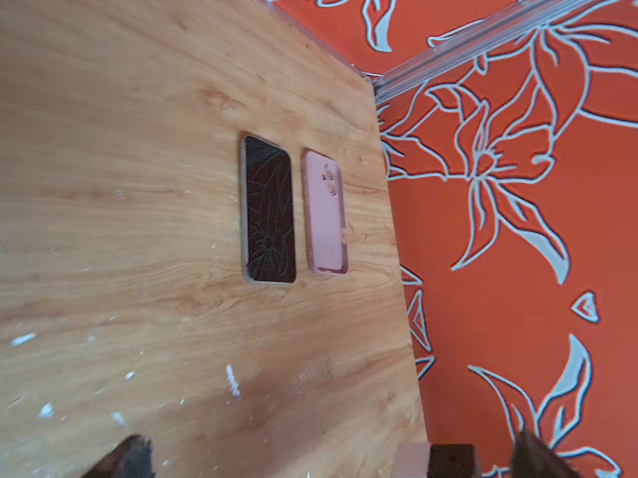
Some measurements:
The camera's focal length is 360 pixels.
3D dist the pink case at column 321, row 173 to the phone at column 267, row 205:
12.6 cm.
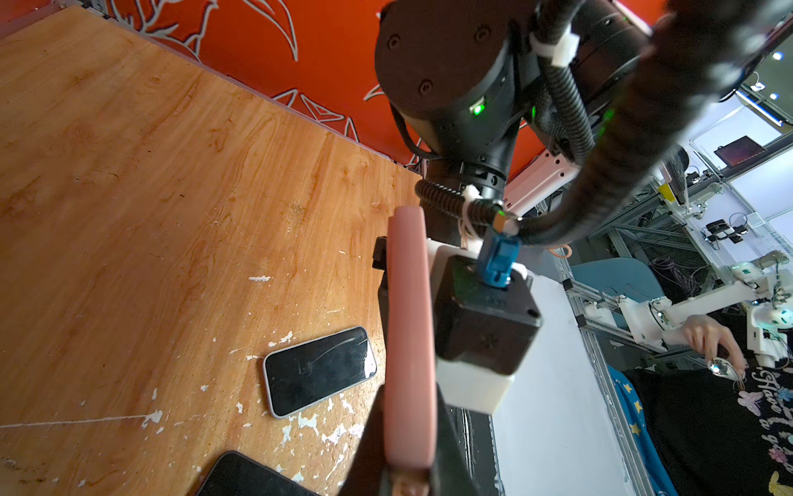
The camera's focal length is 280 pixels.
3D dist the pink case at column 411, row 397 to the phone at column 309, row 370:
36.0 cm.
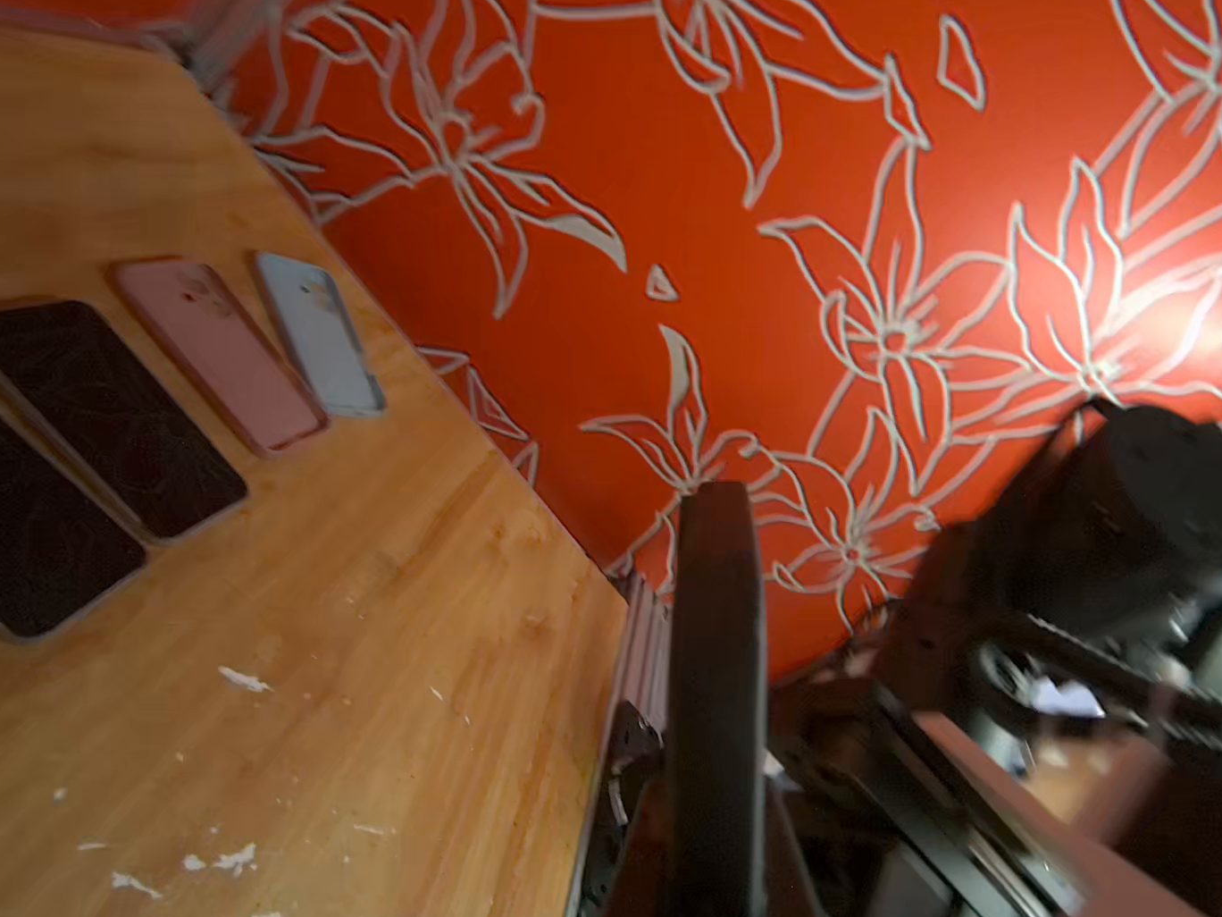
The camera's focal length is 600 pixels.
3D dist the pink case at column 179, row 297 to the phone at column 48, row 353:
10.7 cm.
